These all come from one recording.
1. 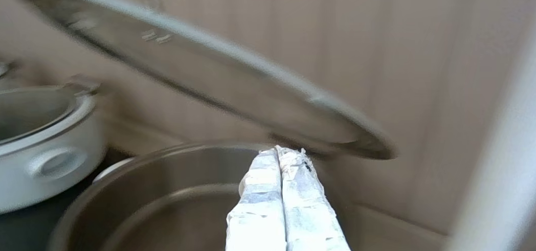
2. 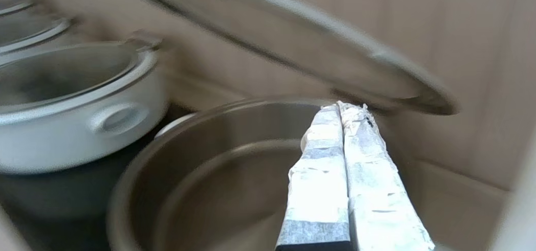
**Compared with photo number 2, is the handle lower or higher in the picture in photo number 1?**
Lower.

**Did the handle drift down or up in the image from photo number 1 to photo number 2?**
Up.

